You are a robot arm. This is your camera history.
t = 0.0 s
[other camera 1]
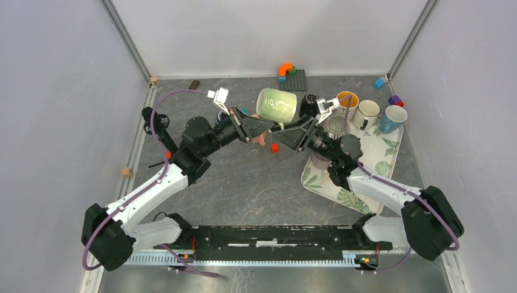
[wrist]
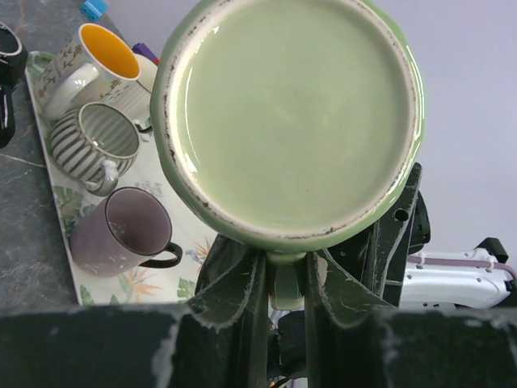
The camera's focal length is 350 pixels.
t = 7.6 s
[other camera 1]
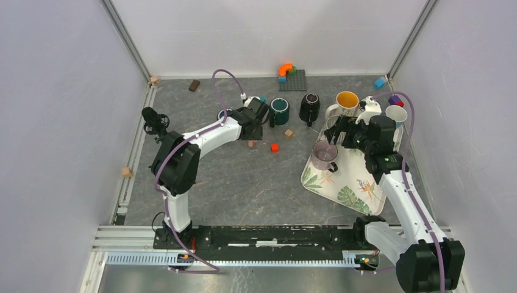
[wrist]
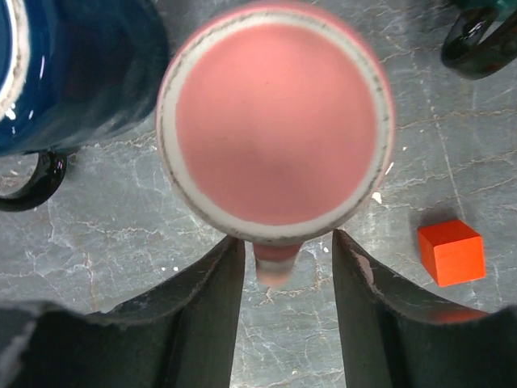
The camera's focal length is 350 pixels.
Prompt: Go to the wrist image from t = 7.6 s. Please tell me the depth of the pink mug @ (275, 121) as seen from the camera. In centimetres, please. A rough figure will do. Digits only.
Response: 9

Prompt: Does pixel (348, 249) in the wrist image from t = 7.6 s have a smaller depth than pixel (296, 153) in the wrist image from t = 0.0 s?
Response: nope

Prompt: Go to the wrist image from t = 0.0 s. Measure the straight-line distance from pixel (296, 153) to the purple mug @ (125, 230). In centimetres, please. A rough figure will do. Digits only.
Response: 43

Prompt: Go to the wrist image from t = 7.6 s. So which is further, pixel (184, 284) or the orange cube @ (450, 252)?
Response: orange cube @ (450, 252)

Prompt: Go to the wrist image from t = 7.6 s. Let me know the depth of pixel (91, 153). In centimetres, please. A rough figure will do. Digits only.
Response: 20

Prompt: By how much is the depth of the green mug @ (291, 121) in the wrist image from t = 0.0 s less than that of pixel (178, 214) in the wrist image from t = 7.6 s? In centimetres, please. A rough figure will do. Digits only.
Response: 11

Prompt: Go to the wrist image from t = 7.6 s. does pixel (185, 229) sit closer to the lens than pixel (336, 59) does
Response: nope

